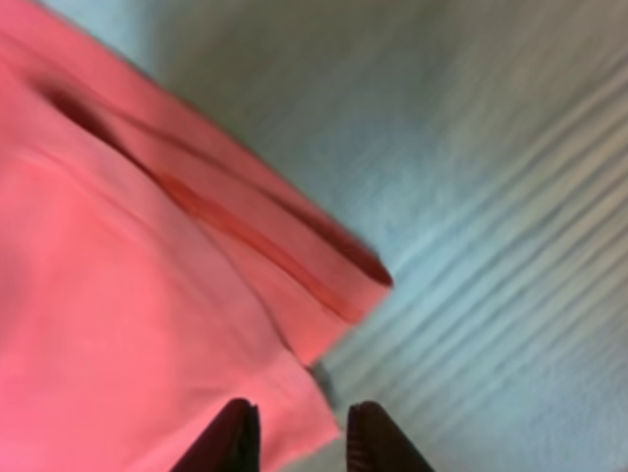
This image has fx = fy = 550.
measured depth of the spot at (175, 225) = 17cm
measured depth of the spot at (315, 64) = 16cm
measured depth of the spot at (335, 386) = 22cm
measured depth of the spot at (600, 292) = 22cm
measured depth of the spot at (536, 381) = 23cm
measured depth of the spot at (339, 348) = 21cm
